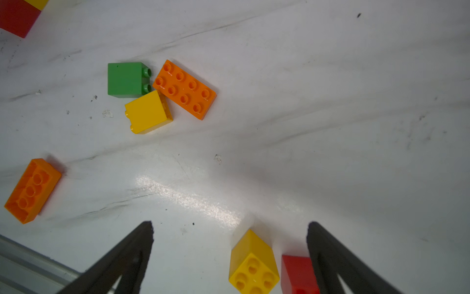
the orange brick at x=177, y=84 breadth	3 cm.
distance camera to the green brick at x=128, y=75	17 cm.
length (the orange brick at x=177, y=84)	7 cm.
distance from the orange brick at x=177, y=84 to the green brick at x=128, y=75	5 cm.
